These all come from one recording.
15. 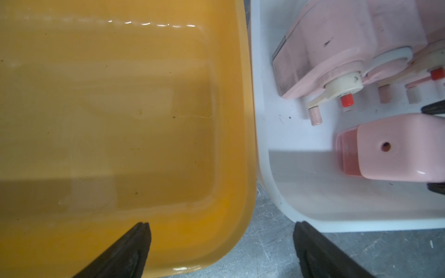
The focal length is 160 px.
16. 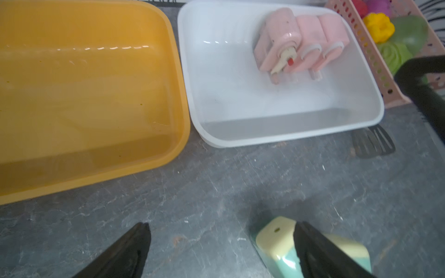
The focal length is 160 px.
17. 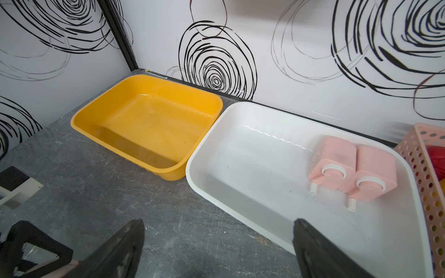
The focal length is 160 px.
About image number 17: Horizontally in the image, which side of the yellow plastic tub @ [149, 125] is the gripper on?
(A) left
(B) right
(B)
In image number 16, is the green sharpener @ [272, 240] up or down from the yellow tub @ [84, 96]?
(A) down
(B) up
(A)
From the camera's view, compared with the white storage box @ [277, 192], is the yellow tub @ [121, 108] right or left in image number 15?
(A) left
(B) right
(A)
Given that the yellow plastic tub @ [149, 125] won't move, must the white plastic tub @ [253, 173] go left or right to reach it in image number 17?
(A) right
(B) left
(B)
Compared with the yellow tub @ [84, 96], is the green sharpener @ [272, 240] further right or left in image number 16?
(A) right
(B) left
(A)
